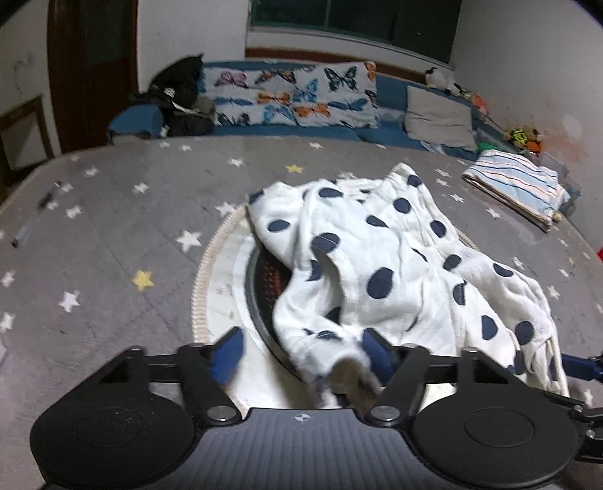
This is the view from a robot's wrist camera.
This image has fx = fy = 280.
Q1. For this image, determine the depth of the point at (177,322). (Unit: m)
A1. around 0.181 metres

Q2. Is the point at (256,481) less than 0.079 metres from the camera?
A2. yes

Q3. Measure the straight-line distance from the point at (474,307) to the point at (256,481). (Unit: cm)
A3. around 20.1 centimetres

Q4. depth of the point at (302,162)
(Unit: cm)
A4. around 38.0 centimetres

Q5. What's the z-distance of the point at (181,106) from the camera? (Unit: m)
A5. around 1.187 metres

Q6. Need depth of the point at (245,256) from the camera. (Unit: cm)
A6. around 24.1 centimetres

